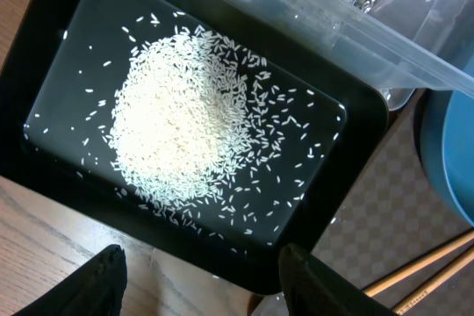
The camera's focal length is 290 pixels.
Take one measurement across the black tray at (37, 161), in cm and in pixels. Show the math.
Real span ~ 27.7 cm
Edge pixels: (14, 42), (344, 196)
Span in the image = sqrt((344 - 14)**2 + (196 - 42)**2) = 364 px
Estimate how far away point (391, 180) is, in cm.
26.9
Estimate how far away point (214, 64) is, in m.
0.243
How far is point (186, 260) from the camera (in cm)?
22.9
